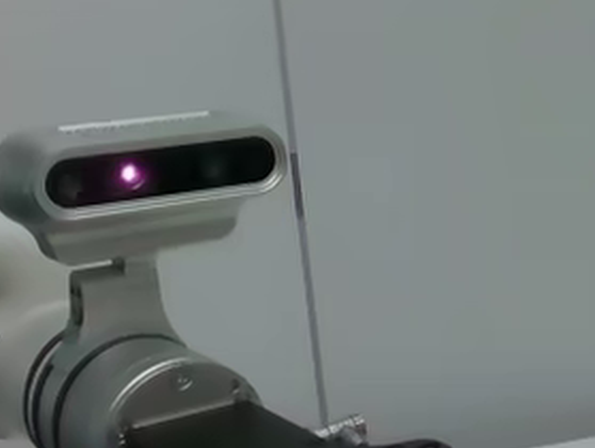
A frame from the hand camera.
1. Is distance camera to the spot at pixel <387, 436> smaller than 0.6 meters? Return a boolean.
false
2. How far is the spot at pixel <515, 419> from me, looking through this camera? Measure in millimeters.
From the viewpoint of this photo, the spot at pixel <515, 419> is 881 millimeters away.
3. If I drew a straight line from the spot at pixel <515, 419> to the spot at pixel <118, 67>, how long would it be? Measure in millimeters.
Taking depth into account, the spot at pixel <515, 419> and the spot at pixel <118, 67> are 354 millimeters apart.
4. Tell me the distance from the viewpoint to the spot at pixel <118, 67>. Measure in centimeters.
The distance from the camera to the spot at pixel <118, 67> is 81.7 centimeters.
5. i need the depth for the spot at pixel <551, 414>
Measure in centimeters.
The spot at pixel <551, 414> is at a depth of 88.4 centimeters.
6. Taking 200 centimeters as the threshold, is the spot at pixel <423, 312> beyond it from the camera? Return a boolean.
false
